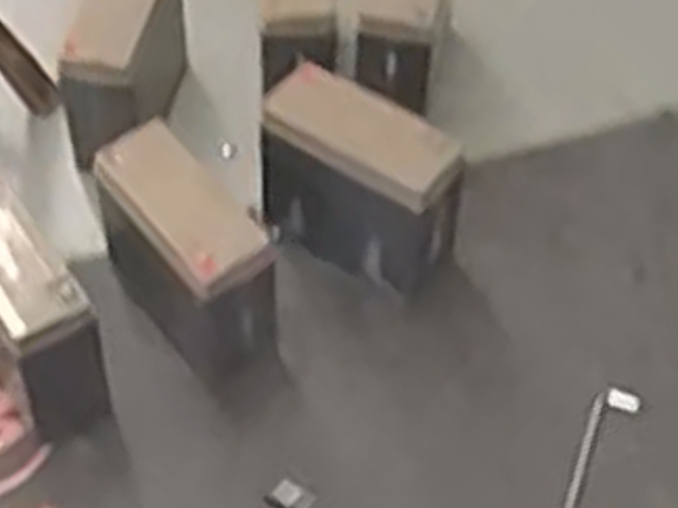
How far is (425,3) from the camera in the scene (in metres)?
1.498

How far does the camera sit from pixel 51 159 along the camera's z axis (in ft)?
5.294

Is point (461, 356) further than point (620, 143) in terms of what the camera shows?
No

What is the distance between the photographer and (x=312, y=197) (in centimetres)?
150.2

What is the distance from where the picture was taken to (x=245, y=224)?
4.300 ft

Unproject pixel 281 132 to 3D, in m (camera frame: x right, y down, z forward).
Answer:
(-0.056, -0.117, 1.428)

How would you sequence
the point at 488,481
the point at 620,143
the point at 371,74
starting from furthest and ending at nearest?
1. the point at 620,143
2. the point at 371,74
3. the point at 488,481

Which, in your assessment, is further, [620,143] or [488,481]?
[620,143]

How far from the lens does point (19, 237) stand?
123.8cm

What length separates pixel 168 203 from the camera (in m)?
1.317

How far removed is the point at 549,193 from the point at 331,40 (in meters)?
0.271

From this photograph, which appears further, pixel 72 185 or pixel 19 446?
pixel 72 185

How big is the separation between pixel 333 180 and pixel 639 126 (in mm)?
401

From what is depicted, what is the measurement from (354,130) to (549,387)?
11.88 inches

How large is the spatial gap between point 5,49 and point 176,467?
0.517 metres

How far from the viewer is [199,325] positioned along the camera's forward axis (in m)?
1.393

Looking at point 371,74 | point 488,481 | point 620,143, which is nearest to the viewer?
point 488,481

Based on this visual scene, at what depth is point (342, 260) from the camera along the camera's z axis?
4.901 ft

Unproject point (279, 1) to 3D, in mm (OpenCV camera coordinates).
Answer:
(-62, -265, 1539)

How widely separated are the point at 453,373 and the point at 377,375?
7.2 centimetres

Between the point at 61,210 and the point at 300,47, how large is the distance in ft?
1.050

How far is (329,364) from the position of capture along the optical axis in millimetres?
1444

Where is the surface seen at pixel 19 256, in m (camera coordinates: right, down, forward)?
(-0.273, 0.002, 1.248)
